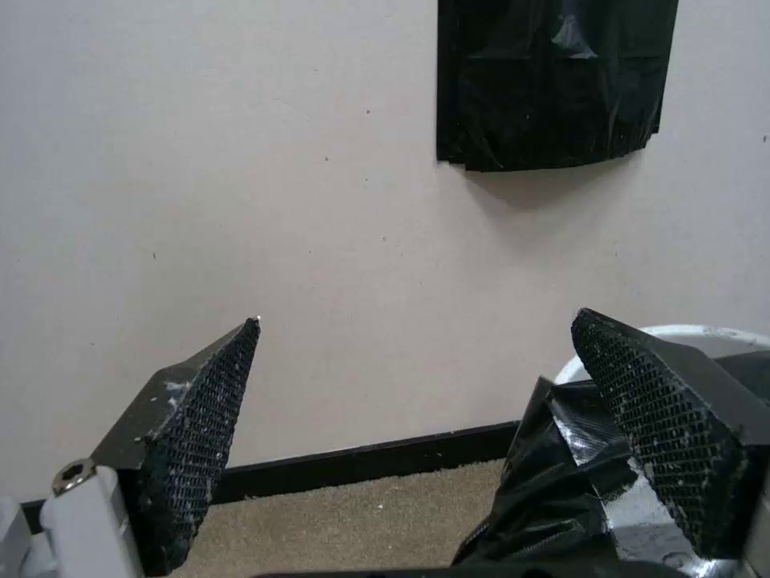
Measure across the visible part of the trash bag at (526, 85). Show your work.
Actual span ≈ 30.4 cm
Edges: (437, 85), (664, 85)
Span in pixels = 664 − 437 = 227 px
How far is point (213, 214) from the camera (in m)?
0.55
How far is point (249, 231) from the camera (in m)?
0.56
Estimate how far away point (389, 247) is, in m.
0.58
